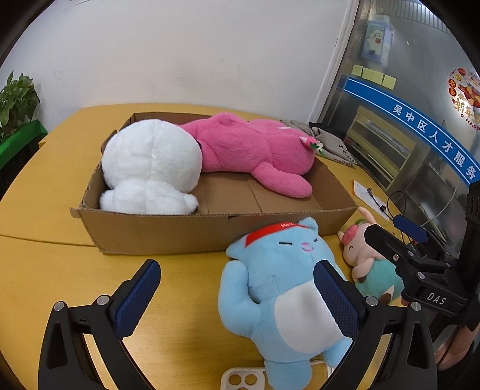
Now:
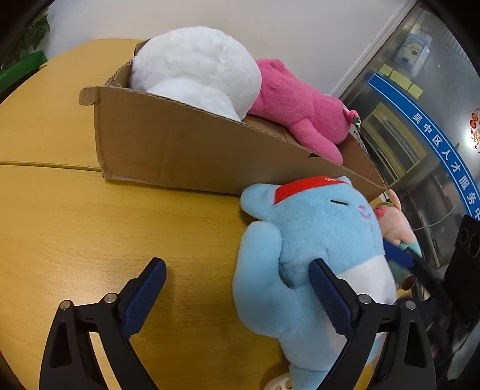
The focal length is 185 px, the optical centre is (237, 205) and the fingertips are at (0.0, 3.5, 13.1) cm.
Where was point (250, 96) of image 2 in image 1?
[188, 172]
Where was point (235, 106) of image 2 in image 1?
[177, 185]
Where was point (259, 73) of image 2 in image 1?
[195, 145]
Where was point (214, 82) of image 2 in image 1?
[152, 175]
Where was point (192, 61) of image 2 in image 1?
[133, 164]
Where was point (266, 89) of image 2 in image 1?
[217, 148]
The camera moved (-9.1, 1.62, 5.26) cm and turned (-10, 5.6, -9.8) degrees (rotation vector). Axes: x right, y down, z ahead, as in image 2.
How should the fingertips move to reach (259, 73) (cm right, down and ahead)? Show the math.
Same point in image 1: (195, 145)
Lens distortion: too large to triangulate
Depth ~ 15.8 cm
Right of the camera ~ 2.4 cm
Down from the camera ~ -14.1 cm
From the fingertips = (right, down, depth) - fingertips = (2.4, -14.1, 15.8) - (0.0, 3.5, 13.1) = (2.4, -17.6, 2.7) cm
Between the fingers? no
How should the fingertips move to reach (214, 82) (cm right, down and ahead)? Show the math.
Same point in image 1: (152, 175)
Lens distortion: too large to triangulate
Depth ~ 12.6 cm
Right of the camera ~ -1.9 cm
Down from the camera ~ -10.2 cm
From the fingertips = (right, down, depth) - fingertips = (-1.9, -10.2, 12.6) - (0.0, 3.5, 13.1) = (-1.9, -13.7, -0.5) cm
Between the fingers? no
